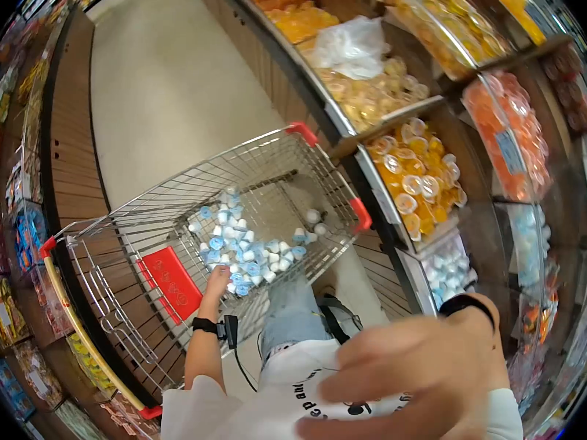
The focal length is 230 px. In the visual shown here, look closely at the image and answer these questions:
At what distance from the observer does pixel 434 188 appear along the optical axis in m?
0.479

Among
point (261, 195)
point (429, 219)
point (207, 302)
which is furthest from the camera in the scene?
point (261, 195)

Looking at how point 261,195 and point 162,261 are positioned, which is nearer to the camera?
point 162,261

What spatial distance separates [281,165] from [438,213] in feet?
1.844

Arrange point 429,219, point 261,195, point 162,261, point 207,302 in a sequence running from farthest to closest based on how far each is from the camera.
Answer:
point 261,195 → point 162,261 → point 429,219 → point 207,302

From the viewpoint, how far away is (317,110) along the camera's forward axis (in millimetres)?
647

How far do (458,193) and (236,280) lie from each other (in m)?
0.787

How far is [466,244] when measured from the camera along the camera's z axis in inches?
23.99

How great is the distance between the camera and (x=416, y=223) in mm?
487

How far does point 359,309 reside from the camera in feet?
4.208

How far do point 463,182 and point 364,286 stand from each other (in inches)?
34.58

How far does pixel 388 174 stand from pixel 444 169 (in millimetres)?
182

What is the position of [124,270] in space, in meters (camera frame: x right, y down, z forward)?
(-0.904, 0.281, 0.942)

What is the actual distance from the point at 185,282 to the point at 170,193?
0.929ft

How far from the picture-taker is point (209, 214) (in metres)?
0.808

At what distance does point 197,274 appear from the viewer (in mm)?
741

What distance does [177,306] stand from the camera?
54.8 cm

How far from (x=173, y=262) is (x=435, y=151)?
2.842 ft

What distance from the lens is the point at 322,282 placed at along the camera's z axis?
1.161 metres

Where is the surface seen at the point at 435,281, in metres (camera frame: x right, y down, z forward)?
(0.420, 0.184, 0.555)

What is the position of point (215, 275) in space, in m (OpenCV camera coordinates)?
(-0.188, 0.136, 0.513)
